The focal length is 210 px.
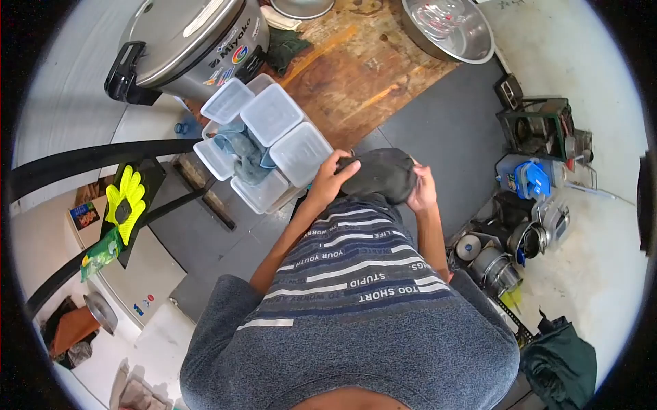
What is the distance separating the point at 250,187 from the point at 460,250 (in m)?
1.714

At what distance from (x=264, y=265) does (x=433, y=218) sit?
1.218ft

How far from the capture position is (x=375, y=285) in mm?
245

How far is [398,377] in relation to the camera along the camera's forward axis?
13.2 centimetres

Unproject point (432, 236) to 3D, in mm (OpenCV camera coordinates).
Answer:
(220, 73, 426)

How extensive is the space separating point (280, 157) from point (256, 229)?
1.051m

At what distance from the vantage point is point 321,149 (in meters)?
0.562

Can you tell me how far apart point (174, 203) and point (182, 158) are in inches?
16.95

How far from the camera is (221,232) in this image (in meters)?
1.455

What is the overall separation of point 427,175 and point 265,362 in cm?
41.3

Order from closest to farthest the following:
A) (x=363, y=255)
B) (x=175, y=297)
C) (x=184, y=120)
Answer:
(x=363, y=255)
(x=184, y=120)
(x=175, y=297)

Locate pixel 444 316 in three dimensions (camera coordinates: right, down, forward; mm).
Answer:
(124, 125, 184)

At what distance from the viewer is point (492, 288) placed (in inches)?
41.33

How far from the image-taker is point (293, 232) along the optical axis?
40.4 centimetres

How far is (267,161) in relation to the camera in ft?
2.015

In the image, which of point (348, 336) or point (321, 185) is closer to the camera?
point (348, 336)

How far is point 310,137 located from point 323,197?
9.00 inches

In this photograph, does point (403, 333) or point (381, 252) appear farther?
point (381, 252)

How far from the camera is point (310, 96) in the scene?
0.609 metres

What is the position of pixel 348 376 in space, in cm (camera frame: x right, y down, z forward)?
(1.4, 15.4, 13.9)

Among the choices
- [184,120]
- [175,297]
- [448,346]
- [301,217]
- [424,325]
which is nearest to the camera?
[448,346]

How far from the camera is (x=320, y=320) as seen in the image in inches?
8.34

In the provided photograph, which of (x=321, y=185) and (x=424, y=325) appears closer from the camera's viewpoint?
(x=424, y=325)
